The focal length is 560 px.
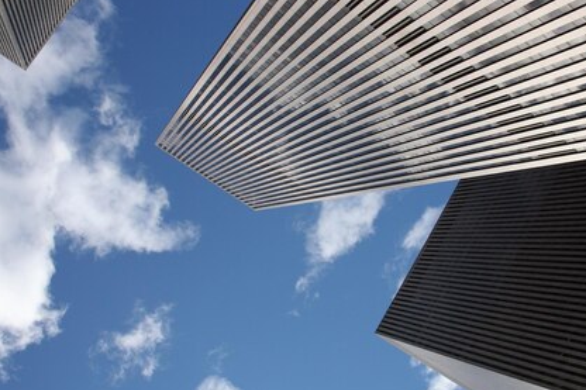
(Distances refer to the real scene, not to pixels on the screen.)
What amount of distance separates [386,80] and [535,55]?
22609 millimetres

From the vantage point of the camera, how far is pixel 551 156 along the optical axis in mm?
72012

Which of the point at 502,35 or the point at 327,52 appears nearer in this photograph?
the point at 502,35

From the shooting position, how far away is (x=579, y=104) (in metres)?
59.0

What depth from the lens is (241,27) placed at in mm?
81623

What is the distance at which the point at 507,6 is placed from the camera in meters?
48.2

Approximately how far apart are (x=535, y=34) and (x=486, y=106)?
17.8m

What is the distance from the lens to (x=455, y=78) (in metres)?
64.7

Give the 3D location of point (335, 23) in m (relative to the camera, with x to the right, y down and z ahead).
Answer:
(5.11, -19.82, 65.85)

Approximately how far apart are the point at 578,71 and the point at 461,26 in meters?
12.0

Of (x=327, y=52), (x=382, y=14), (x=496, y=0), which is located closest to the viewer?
(x=496, y=0)

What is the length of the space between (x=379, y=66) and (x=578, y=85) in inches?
927

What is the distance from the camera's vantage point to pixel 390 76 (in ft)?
234

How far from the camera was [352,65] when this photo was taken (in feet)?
242

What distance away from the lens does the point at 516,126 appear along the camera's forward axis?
6829 centimetres

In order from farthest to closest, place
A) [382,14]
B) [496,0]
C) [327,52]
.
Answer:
[327,52]
[382,14]
[496,0]

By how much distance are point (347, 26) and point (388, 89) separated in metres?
13.2

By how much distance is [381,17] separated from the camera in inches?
2365

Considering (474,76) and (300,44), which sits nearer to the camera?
(474,76)

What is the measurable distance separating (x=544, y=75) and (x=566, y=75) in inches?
86.2

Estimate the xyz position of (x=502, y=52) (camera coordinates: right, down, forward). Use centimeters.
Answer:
(2105, -1424, 5594)

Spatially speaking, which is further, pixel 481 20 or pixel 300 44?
pixel 300 44

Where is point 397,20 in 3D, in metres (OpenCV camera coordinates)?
(11.05, -18.16, 58.95)
